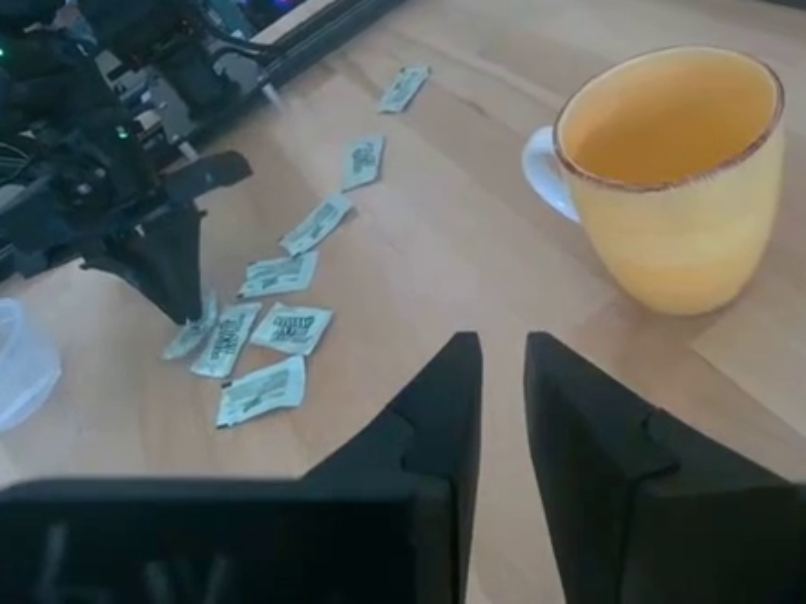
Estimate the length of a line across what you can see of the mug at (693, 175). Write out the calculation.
True size ~ 10.5 cm
Endpoints: (602, 74), (763, 253)
Size in the image = sqrt((763 - 602)**2 + (253 - 74)**2) = 241 px
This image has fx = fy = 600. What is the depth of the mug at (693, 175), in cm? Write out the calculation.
Distance = focal length * true size / size in the image = 600 * 10.5 / 241 = 26.1 cm
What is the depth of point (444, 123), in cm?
48.3
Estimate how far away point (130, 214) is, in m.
0.376
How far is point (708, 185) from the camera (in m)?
0.209
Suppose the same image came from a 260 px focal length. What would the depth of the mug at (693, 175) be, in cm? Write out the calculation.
Distance = focal length * true size / size in the image = 260 * 10.5 / 241 = 11.3 cm
